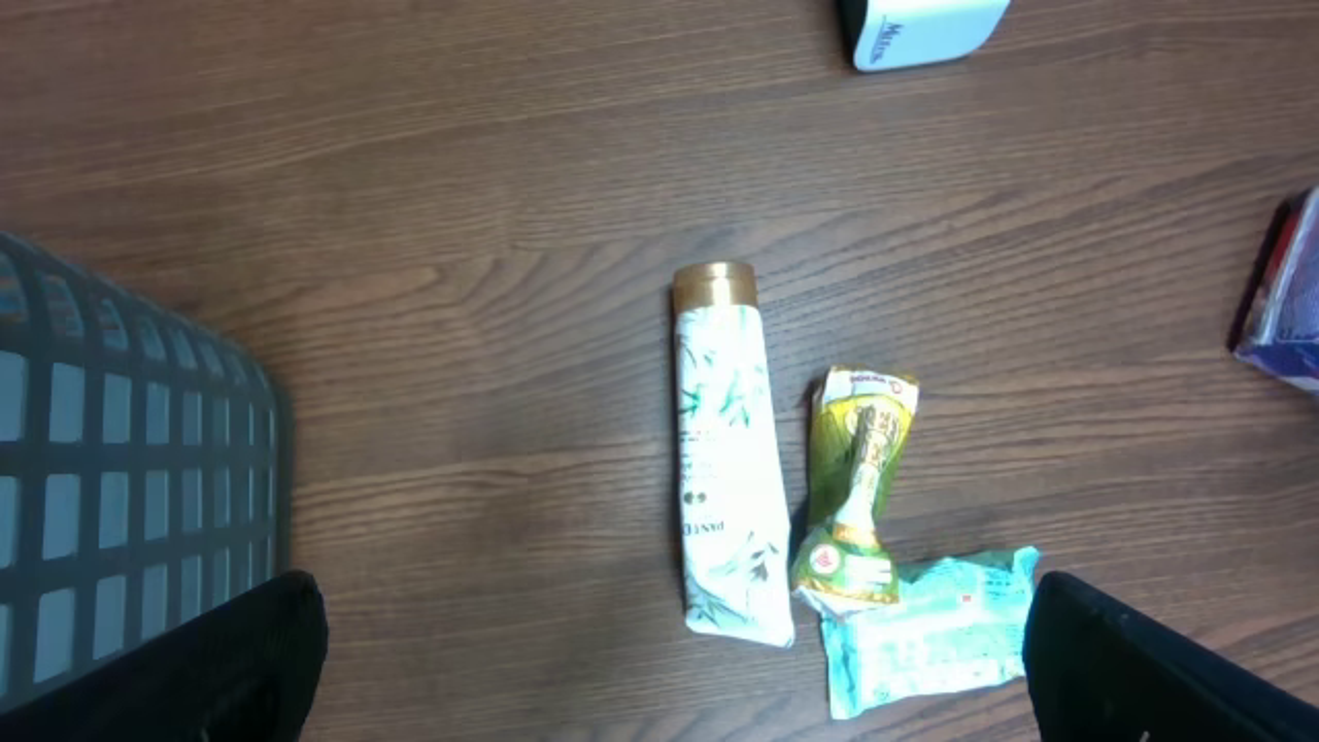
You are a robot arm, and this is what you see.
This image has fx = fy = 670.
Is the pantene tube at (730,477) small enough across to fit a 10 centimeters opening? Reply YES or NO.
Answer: YES
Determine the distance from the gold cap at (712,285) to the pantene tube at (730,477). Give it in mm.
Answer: Around 106 millimeters
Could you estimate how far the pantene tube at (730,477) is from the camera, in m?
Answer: Around 0.360 meters
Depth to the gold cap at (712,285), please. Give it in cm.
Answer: Around 37.6 centimeters
